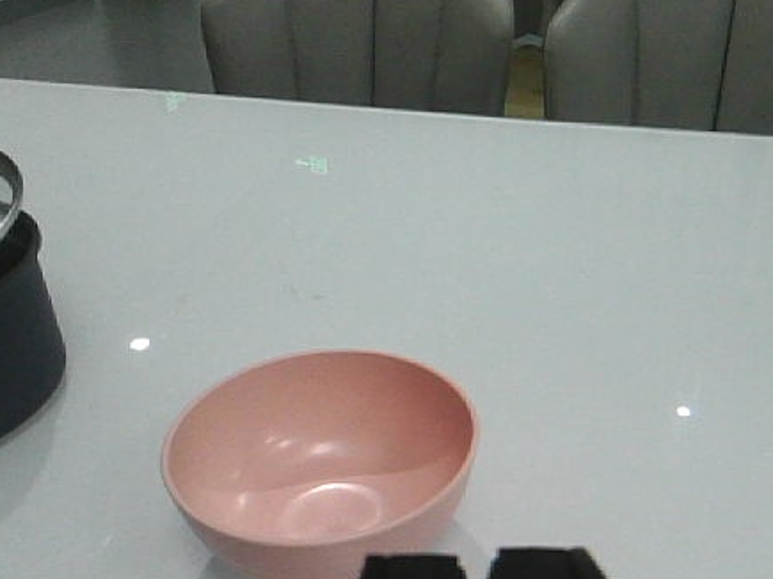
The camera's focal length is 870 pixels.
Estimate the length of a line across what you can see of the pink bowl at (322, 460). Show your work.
Physical size ≈ 13.3 cm
Opposite edges: (192, 526), (465, 397)
Size in pixels = √((465 − 192)² + (526 − 397)²) = 302 px
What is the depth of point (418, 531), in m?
0.346
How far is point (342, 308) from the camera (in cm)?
59.0
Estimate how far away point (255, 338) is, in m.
0.560
